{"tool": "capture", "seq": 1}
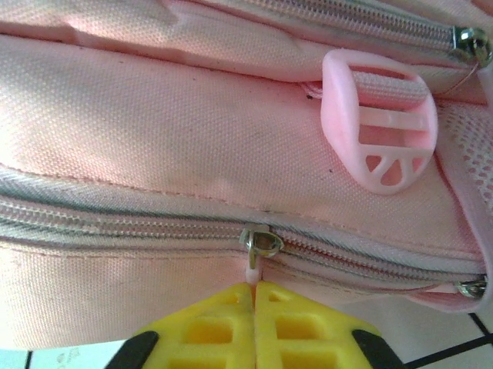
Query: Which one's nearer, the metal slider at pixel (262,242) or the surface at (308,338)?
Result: the surface at (308,338)
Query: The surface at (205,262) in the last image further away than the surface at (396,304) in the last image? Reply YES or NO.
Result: NO
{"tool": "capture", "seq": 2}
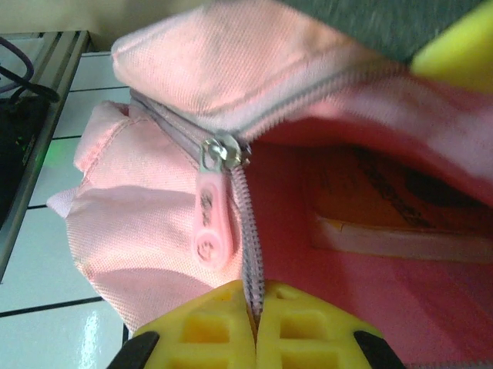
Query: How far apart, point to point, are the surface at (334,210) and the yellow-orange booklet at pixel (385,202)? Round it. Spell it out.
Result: three centimetres
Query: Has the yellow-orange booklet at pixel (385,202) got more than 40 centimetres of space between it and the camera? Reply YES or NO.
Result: NO
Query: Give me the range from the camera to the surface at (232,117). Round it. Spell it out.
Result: nine centimetres
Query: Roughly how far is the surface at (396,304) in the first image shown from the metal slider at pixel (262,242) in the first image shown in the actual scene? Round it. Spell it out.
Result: fifteen centimetres
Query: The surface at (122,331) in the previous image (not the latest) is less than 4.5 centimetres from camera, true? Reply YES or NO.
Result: NO
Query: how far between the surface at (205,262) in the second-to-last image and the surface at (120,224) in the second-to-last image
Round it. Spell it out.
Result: three centimetres
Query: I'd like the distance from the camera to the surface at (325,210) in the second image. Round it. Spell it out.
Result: nineteen centimetres
